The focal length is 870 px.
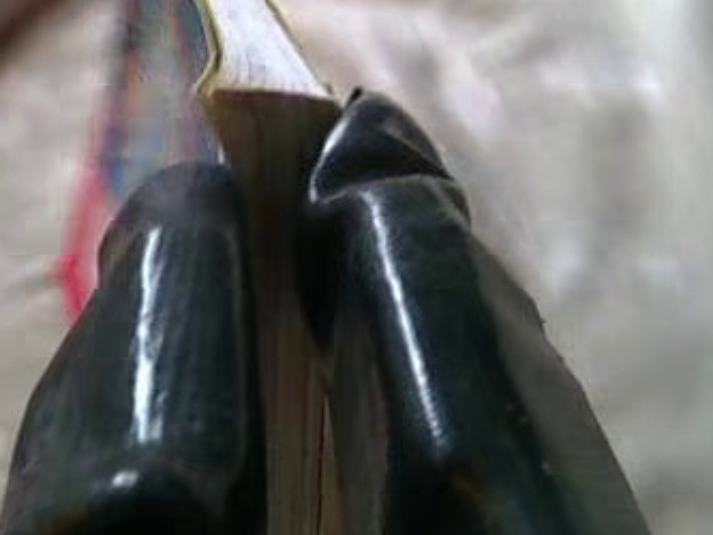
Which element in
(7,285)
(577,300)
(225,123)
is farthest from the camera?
(7,285)

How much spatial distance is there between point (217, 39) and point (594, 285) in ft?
0.504

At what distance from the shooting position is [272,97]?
0.294 feet

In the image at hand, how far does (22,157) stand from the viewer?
14.13 inches

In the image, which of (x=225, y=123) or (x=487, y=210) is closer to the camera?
(x=225, y=123)

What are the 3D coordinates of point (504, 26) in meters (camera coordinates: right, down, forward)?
(0.052, -0.086, 0.301)

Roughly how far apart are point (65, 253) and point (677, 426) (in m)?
0.208

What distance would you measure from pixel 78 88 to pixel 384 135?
0.330 m

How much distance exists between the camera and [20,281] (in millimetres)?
301

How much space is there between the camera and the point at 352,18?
0.337 metres

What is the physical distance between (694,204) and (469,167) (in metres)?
0.065

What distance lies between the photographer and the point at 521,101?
0.905 ft

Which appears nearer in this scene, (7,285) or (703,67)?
(703,67)

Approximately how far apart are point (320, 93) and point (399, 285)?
0.034 m

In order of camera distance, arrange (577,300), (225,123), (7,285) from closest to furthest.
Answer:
(225,123)
(577,300)
(7,285)

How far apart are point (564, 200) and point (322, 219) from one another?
0.588ft

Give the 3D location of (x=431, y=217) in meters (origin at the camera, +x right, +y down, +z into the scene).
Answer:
(0.006, -0.004, 0.073)

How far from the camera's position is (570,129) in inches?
10.29

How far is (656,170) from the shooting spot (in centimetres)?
24.2

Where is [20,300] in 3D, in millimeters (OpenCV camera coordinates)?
(-120, 12, 293)

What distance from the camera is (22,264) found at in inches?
12.11

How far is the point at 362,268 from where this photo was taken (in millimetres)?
70
